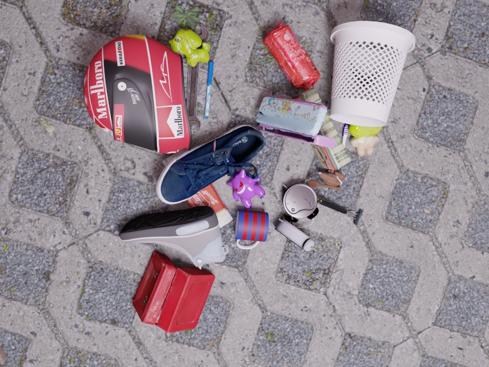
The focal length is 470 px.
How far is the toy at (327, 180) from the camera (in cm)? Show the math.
Edges: (307, 180), (341, 184)
Actual span ~ 8.9 cm
Apparent span = sqrt((341 - 307)**2 + (184 - 180)**2) = 34 px
Depth = focal length * actual span / apparent span = 470 * 8.9 / 34 = 123.0 cm
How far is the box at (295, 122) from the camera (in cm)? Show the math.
Edges: (258, 126), (336, 141)
Actual span ~ 18.5 cm
Apparent span = sqrt((336 - 258)**2 + (141 - 126)**2) = 79 px
Depth = focal length * actual span / apparent span = 470 * 18.5 / 79 = 110.1 cm
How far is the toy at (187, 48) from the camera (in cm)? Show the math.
Edges: (175, 34), (207, 62)
Actual span ~ 10.3 cm
Apparent span = sqrt((207 - 175)**2 + (62 - 34)**2) = 43 px
Depth = focal length * actual span / apparent span = 470 * 10.3 / 43 = 112.6 cm
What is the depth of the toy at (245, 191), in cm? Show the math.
Edges: (239, 171), (262, 197)
Actual span ~ 8.8 cm
Apparent span = sqrt((262 - 239)**2 + (197 - 171)**2) = 35 px
Depth = focal length * actual span / apparent span = 470 * 8.8 / 35 = 118.2 cm
